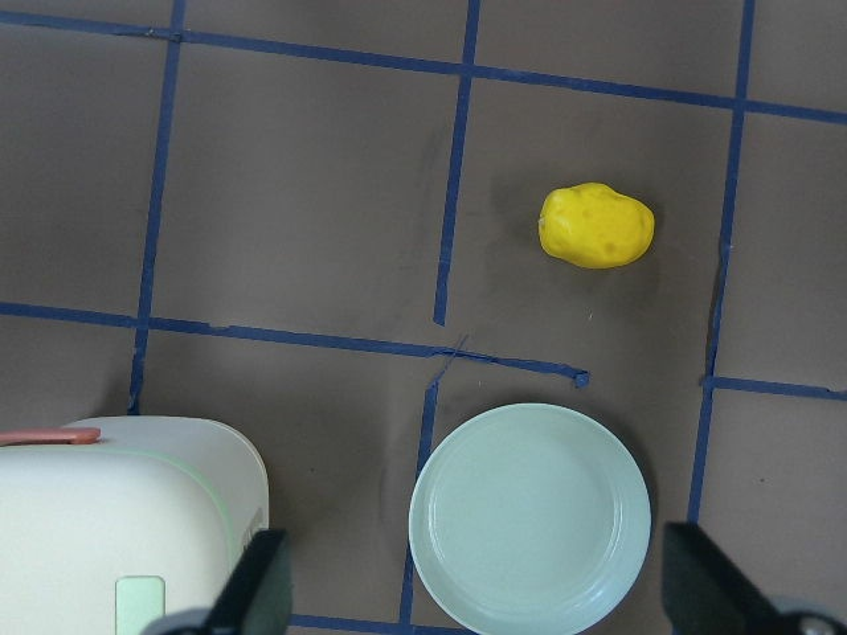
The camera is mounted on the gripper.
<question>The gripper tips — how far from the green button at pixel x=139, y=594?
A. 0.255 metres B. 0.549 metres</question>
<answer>A.</answer>
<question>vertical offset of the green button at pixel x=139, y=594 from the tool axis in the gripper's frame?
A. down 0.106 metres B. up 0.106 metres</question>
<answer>A.</answer>
